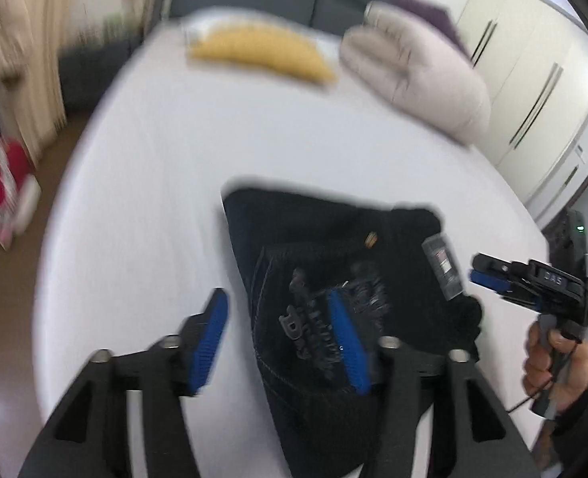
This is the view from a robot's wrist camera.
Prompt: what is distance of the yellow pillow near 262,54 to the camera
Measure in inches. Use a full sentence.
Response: Measured from the camera, the yellow pillow near 262,54 is 17.1 inches away.

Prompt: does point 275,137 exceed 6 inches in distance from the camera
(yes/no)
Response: yes

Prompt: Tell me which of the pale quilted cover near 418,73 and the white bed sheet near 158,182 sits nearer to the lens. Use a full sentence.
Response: The pale quilted cover near 418,73 and the white bed sheet near 158,182 differ in depth, and the closer of them is the white bed sheet.

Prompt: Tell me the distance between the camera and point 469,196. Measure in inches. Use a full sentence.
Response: The range from the camera to point 469,196 is 15.9 inches.

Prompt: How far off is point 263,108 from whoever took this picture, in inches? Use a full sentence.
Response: The distance from the camera to point 263,108 is 13.5 inches.

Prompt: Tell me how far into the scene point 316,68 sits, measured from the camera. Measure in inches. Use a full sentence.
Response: In camera coordinates, point 316,68 has a depth of 18.6 inches.

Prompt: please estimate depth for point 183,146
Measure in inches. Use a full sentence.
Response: The photo places point 183,146 at a depth of 9.2 inches.

